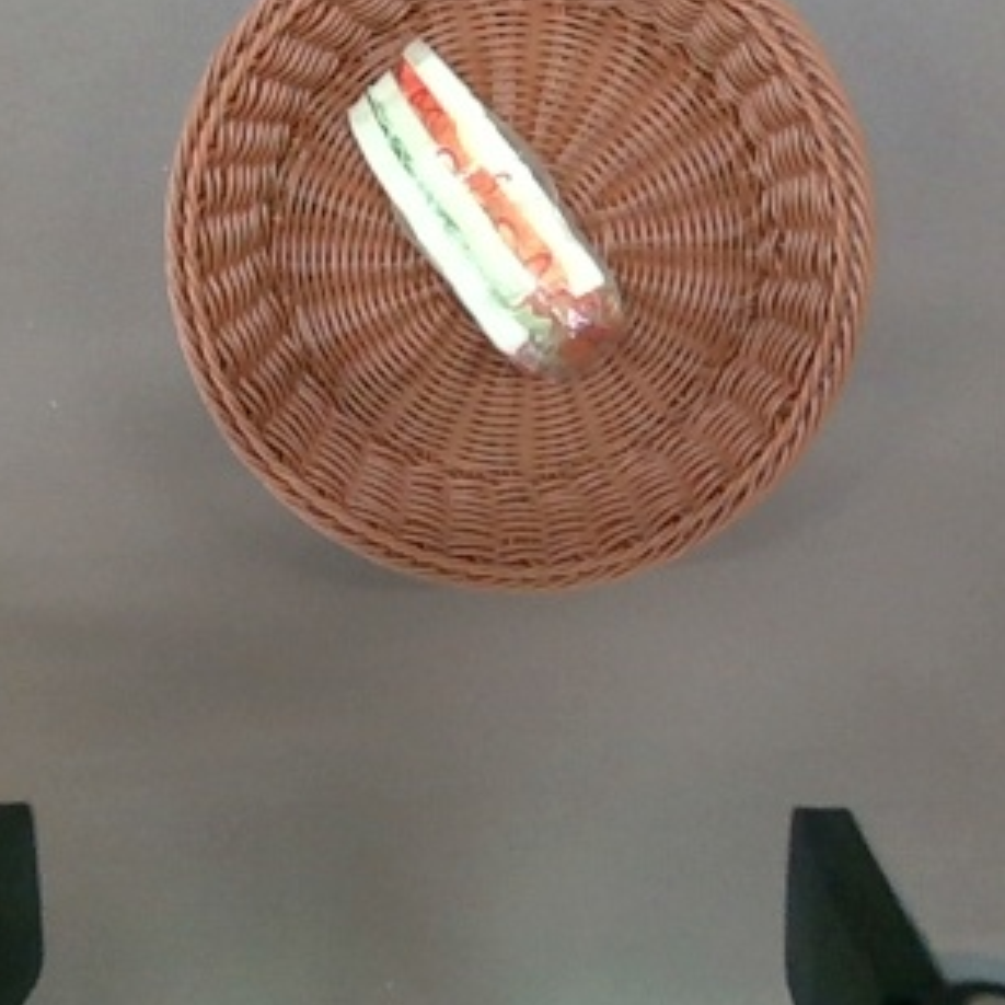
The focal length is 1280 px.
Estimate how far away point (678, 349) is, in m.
0.583
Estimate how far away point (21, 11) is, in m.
0.556
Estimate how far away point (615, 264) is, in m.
0.566
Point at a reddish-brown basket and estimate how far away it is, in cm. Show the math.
Position in the image: (681, 106)
Endpoints: (169, 236), (871, 236)
Apparent span = 871 - 169 = 702 px
Physical span ≈ 29.0 cm
Distance from the camera = focal length · physical span / apparent span = 1280 · 29.0 / 702 = 52.9 cm
